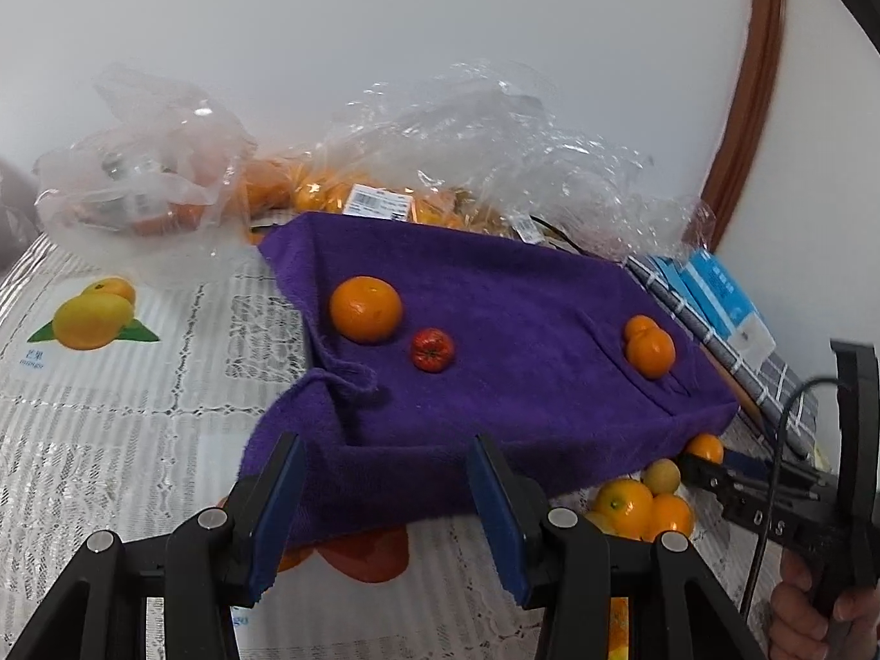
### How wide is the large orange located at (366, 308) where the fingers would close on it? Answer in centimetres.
4.1 cm

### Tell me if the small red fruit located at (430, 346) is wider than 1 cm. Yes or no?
Yes

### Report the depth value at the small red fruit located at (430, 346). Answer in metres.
0.215 m

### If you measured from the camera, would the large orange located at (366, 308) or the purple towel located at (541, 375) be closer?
The large orange

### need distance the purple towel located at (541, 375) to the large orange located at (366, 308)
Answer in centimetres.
12.3 cm

